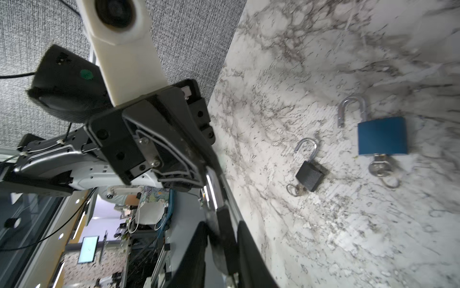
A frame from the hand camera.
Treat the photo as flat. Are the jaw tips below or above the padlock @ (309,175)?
below
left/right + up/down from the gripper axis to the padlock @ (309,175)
12.2 centimetres to the right / 5.6 centimetres down
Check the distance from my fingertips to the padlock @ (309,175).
about 17.6 centimetres
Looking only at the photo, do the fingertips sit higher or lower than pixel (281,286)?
higher
